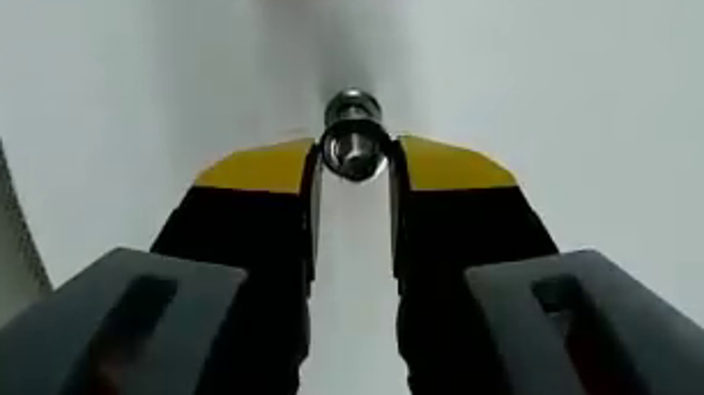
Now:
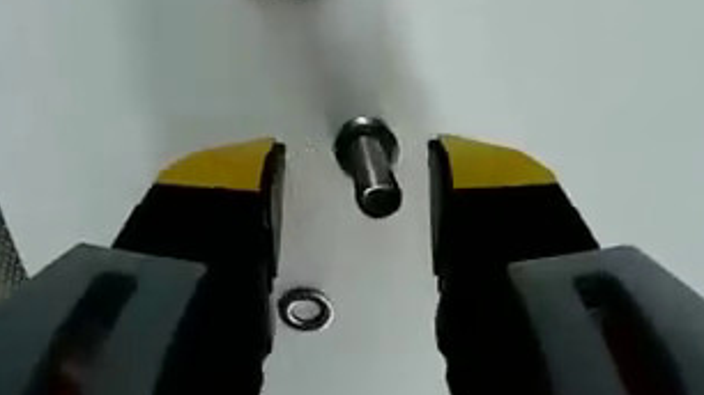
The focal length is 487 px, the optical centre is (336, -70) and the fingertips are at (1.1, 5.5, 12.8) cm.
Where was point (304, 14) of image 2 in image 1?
out of view
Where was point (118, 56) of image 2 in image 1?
[128, 28]
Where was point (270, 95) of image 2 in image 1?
[267, 76]
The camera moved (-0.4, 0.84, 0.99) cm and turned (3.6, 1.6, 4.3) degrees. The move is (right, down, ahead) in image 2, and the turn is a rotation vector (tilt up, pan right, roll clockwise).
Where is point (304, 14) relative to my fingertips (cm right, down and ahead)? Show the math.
Match in image 1: out of view, so can't triangulate
Estimated depth ~ 15.9 cm
Right of the camera = (x - centre x) * depth / focal length = (304 - 336) * 15.9 / 487 = -1.0 cm
Down from the camera = (y - centre y) * depth / focal length = (14 - (-70)) * 15.9 / 487 = 2.7 cm
From the fingertips = (right, down, depth) - fingertips = (-1.0, 2.7, 15.9) - (1.1, 5.5, 12.8) = (-2.1, -2.8, 3.1) cm
Between the fingers? no
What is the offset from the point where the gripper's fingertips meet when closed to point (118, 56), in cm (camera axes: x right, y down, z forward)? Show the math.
Match in image 1: (128, 28)
Lens distortion: too large to triangulate
Estimated depth ~ 15.6 cm
Right of the camera ~ -7.7 cm
Down from the camera ~ 4.5 cm
From the fingertips = (right, down, depth) - fingertips = (-7.7, 4.5, 15.6) - (1.1, 5.5, 12.8) = (-8.8, -1.0, 2.8) cm
Between the fingers? no
